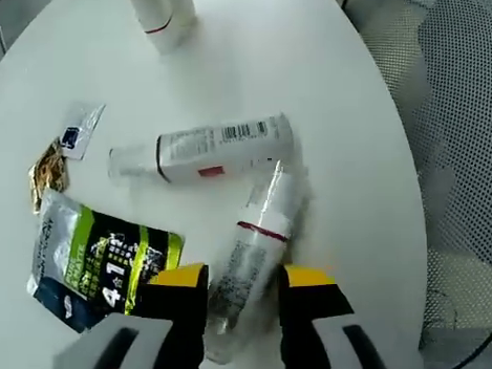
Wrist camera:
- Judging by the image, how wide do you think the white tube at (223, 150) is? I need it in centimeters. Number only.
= 3.1
